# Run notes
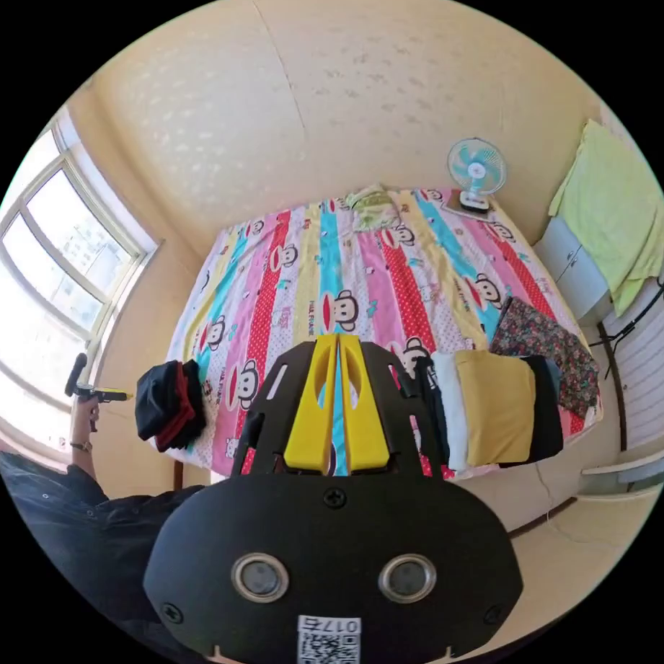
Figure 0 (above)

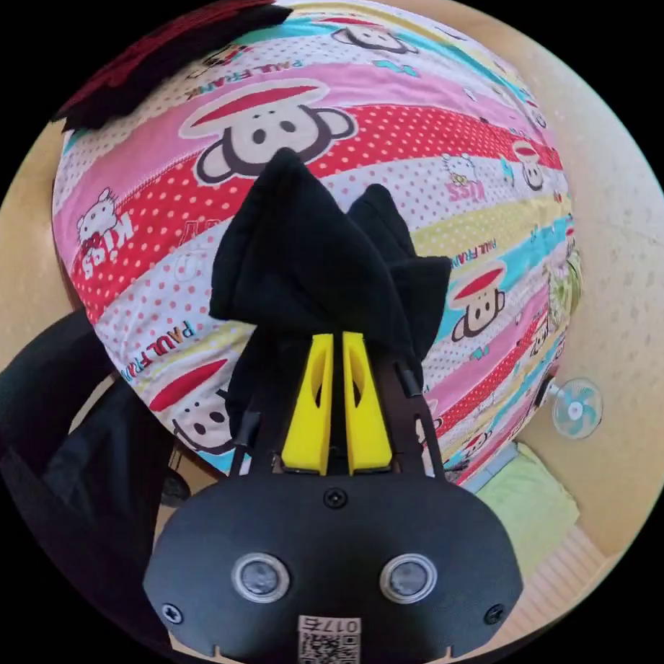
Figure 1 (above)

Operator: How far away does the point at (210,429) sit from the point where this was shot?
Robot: 25.9 centimetres, roughly.
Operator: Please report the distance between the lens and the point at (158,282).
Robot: Looks like 18.5 centimetres.
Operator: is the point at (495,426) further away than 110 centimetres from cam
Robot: No.
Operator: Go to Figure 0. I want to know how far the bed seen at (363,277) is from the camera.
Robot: It's 89.9 centimetres away.
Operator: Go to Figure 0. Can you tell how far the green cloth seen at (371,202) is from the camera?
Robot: That's 108.5 centimetres.
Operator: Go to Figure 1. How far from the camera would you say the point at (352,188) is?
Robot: I'd estimate 22.1 centimetres.
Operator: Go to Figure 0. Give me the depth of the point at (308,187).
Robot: 123.0 centimetres or so.
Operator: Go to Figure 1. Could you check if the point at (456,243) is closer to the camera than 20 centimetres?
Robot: No.
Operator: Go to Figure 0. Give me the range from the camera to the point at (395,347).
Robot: Estimated at 70.4 centimetres.
